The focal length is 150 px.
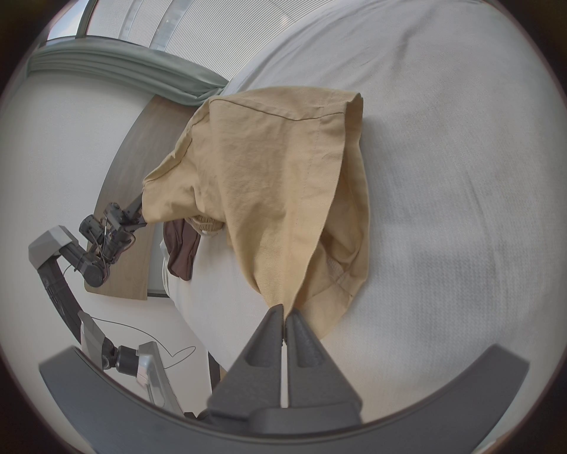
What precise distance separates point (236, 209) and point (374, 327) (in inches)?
5.14

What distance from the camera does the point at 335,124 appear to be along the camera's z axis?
8.9cm

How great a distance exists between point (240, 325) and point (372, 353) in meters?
0.169

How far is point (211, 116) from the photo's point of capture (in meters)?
0.122

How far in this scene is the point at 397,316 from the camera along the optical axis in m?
0.078

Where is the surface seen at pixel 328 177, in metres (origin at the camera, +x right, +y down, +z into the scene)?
(0.028, -0.031, 0.089)

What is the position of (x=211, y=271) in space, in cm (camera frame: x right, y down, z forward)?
(-14.1, 8.8, 27.9)

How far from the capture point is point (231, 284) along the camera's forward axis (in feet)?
0.716

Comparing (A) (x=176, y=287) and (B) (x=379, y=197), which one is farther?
(A) (x=176, y=287)

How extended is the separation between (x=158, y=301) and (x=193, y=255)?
2.108 ft

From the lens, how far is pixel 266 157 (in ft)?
0.367

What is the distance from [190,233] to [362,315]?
0.447 metres

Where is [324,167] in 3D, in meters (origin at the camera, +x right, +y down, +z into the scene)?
(0.027, -0.038, 0.091)

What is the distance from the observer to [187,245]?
0.392 metres

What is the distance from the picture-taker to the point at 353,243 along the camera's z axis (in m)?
0.104

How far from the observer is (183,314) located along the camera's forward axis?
388 millimetres

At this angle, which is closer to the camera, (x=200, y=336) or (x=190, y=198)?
(x=190, y=198)

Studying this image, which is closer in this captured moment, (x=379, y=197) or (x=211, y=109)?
(x=379, y=197)

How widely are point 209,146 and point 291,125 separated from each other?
90 millimetres

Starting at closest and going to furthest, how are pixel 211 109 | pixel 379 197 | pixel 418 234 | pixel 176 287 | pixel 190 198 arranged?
pixel 418 234 → pixel 379 197 → pixel 211 109 → pixel 190 198 → pixel 176 287

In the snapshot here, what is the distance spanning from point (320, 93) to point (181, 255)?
493 millimetres

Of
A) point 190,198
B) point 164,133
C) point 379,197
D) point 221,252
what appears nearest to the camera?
point 379,197

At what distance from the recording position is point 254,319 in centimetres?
17.1
